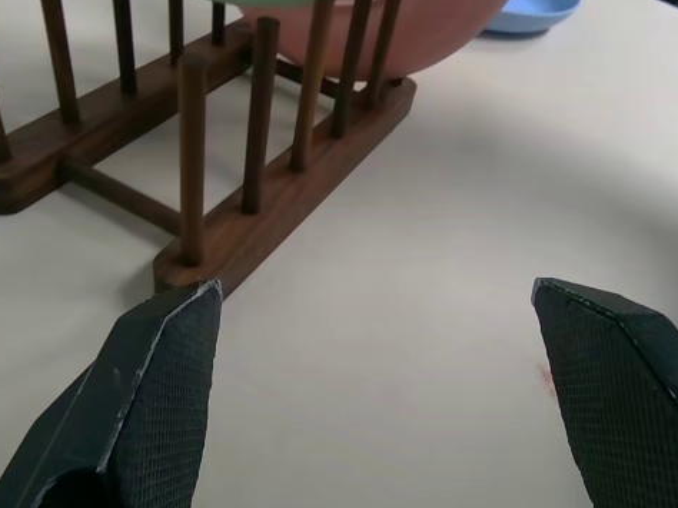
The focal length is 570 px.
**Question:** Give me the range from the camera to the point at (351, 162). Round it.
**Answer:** 27 cm.

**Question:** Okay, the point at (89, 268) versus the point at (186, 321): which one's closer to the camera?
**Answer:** The point at (186, 321).

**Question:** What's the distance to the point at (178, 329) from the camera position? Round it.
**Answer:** 8 cm.

